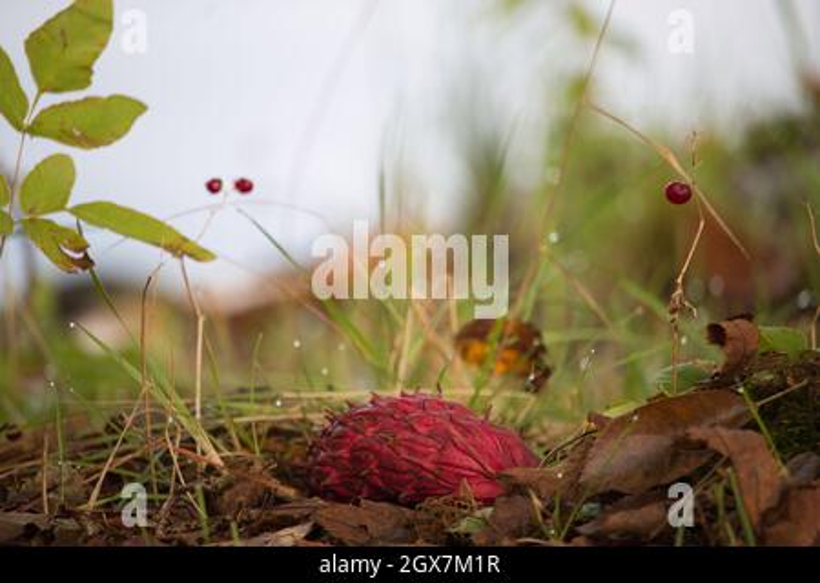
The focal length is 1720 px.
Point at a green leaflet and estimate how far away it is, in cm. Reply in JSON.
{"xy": [141, 228], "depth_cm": 48.6}
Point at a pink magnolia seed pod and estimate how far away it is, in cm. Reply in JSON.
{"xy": [412, 452], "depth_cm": 47.0}
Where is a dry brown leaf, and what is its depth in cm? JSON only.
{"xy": [656, 441], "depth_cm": 44.0}
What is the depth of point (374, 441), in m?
0.47
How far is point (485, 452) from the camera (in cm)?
47.1
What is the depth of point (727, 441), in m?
0.42
